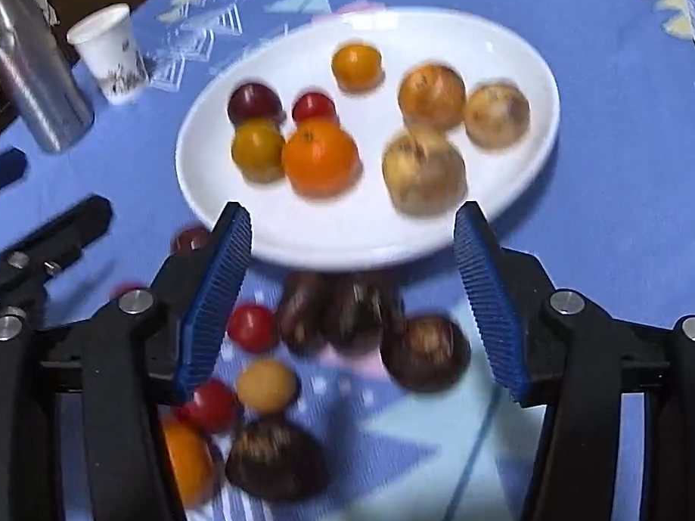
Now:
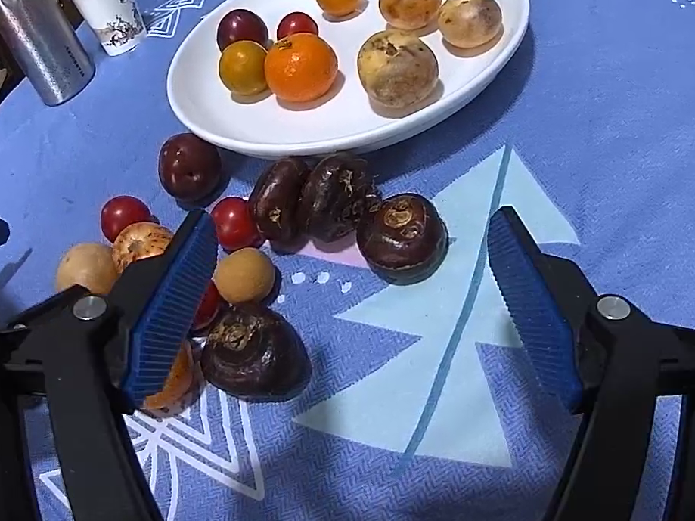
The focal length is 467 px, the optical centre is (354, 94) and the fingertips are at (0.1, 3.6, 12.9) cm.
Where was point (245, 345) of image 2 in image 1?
[271, 458]
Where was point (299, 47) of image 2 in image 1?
[319, 137]
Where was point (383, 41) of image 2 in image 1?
[410, 141]
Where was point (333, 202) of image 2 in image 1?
[360, 323]
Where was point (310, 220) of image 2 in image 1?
[334, 335]
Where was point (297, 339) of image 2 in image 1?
[319, 448]
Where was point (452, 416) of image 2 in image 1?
out of view
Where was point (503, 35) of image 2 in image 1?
[531, 135]
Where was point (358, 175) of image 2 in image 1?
[384, 293]
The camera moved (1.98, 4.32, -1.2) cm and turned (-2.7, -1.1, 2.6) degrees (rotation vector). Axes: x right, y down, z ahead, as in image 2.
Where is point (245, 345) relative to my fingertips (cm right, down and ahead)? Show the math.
In image 1: (271, 458)
Lens distortion: too large to triangulate
Estimated depth ≈ 16.7 cm
Right of the camera ≈ -4.5 cm
Down from the camera ≈ 10.3 cm
From the fingertips = (right, down, depth) − fingertips = (-4.5, 10.3, 16.7) − (0.1, 3.6, 12.9) = (-4.6, 6.7, 3.8) cm
Would closing now pinch that exact spot? no
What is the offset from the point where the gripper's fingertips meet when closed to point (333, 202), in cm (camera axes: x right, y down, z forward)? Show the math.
In image 1: (360, 323)
Lens distortion: too large to triangulate
Estimated depth ≈ 20.2 cm
Right of the camera = (x − centre x) × depth / focal length = (333 − 354) × 20.2 / 467 = -0.9 cm
Down from the camera = (y − centre y) × depth / focal length = (202 − 94) × 20.2 / 467 = 4.7 cm
From the fingertips = (right, down, depth) − fingertips = (-0.9, 4.7, 20.2) − (0.1, 3.6, 12.9) = (-1.0, 1.1, 7.3) cm
Would closing now pinch that exact spot? no
